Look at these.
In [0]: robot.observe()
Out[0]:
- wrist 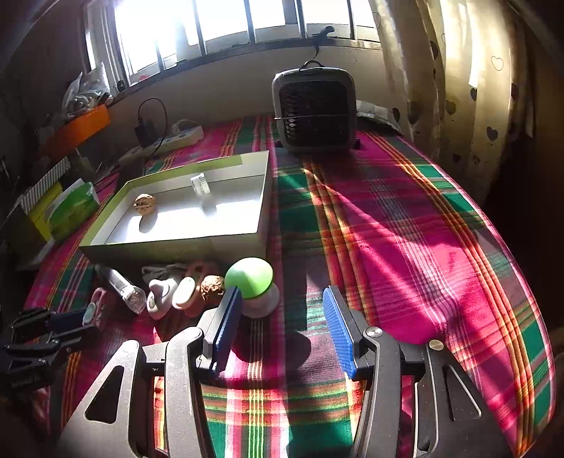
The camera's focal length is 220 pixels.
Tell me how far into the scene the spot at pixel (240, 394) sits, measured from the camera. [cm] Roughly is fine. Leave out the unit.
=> 11
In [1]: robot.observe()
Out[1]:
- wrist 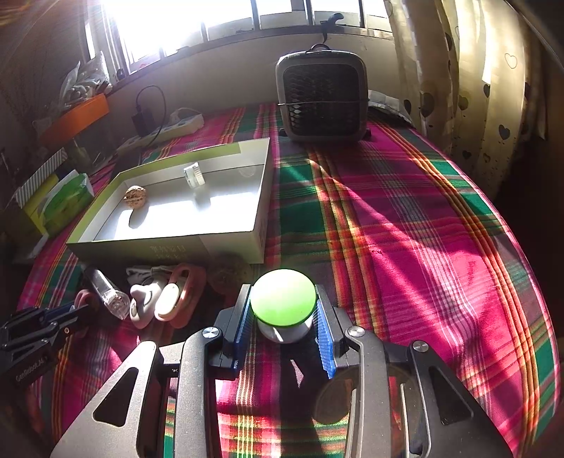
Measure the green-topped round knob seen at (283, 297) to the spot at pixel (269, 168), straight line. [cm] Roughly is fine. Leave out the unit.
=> 14
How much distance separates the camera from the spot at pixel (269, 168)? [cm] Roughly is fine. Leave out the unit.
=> 21
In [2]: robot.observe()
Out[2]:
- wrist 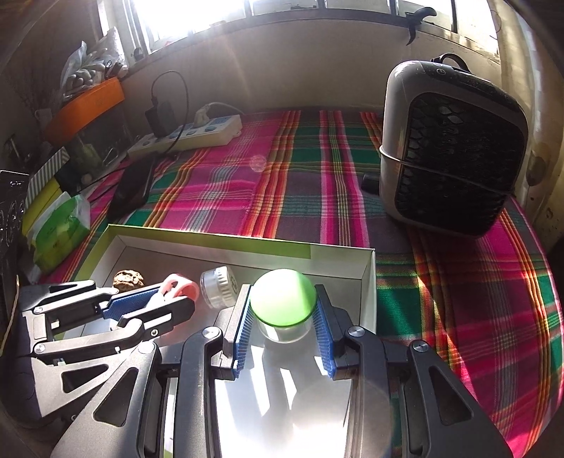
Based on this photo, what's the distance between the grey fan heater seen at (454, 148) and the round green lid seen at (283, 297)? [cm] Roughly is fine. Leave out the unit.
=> 14
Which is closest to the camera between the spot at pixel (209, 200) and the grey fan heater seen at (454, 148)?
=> grey fan heater seen at (454, 148)
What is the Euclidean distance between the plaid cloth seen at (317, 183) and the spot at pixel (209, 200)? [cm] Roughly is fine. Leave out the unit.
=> 12
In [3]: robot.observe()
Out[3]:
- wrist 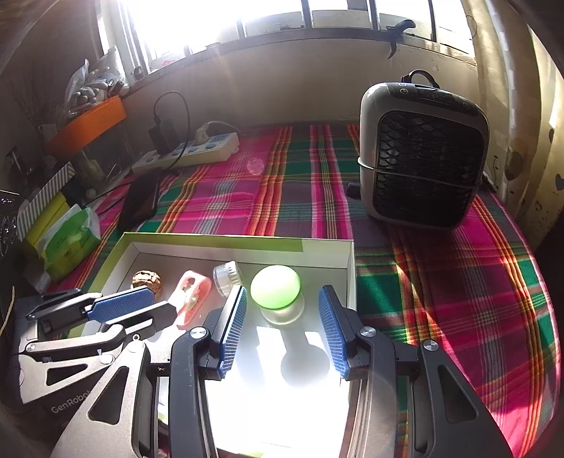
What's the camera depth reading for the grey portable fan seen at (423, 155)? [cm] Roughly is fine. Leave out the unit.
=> 13
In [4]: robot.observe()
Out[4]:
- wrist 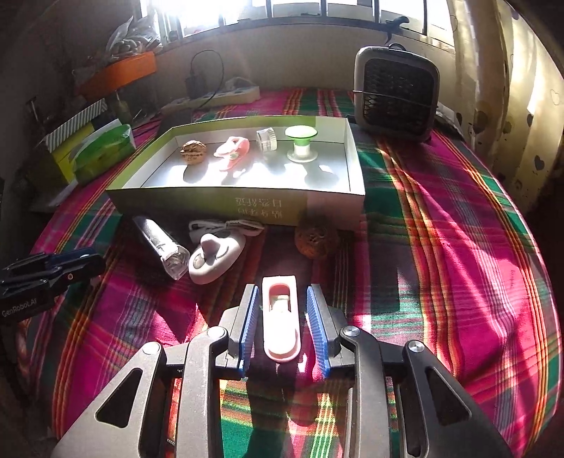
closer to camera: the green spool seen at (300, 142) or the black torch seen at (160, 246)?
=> black torch
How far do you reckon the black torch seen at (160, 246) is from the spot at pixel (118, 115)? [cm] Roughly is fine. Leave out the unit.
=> 59
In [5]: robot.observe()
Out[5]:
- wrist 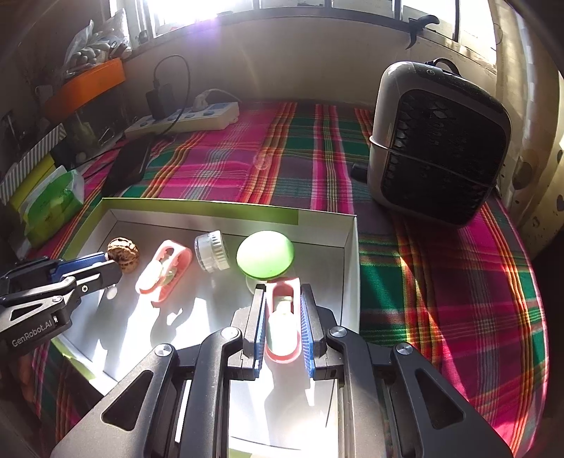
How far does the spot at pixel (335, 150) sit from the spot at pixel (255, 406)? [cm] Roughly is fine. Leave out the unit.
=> 27
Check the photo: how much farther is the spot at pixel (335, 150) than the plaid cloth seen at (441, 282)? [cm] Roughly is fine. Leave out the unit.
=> 12
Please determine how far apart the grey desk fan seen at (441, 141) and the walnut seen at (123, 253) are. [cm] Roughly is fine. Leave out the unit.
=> 26
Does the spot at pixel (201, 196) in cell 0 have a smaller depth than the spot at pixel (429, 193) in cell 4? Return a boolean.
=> False
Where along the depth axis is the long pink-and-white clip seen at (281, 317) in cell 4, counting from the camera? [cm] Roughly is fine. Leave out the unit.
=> 11
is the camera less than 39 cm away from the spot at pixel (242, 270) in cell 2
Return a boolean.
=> True
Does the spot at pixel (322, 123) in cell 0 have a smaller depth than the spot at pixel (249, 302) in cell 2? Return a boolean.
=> False
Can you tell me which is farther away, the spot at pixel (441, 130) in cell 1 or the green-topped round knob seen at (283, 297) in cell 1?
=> spot at pixel (441, 130) in cell 1
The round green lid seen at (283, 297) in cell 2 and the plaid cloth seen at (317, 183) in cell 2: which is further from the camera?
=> plaid cloth
